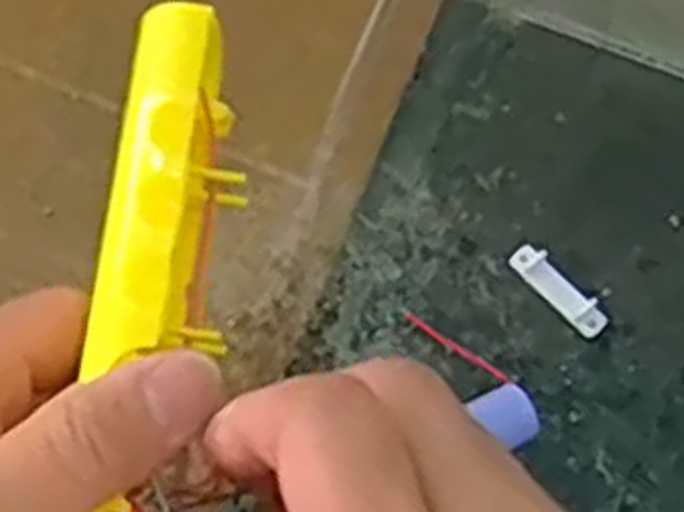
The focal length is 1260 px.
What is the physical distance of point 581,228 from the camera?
0.42 m

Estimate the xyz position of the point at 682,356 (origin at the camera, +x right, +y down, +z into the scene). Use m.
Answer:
(0.108, 0.031, 0.404)

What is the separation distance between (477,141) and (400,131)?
27mm

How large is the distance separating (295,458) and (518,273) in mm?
208

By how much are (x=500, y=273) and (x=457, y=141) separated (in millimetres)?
48

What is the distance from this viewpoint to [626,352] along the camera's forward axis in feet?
1.32

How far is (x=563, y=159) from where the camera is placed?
427mm

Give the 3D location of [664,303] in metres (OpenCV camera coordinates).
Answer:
(0.104, 0.015, 0.410)

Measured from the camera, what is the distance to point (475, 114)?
0.43 m

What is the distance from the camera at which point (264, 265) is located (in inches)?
15.62

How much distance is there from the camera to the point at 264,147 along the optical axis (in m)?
0.41

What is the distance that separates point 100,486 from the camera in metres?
0.24

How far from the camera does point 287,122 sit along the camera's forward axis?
415mm

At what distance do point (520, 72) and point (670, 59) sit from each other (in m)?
0.05

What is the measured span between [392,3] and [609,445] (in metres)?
0.16

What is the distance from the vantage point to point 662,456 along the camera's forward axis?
1.286ft

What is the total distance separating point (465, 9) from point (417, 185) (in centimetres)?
7.0

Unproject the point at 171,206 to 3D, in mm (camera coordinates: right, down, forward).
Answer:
(-35, -10, 262)
